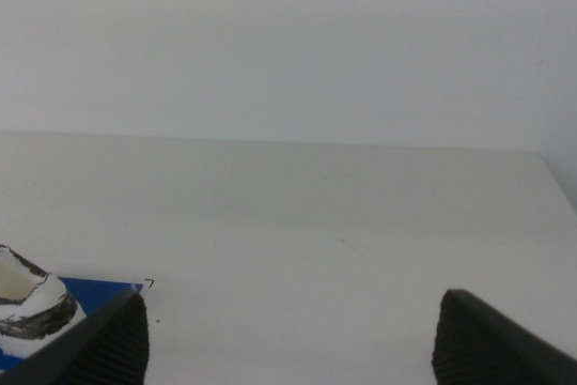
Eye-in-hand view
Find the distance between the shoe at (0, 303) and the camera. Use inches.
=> 12.5
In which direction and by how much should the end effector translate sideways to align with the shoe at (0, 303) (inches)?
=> left by 7.1
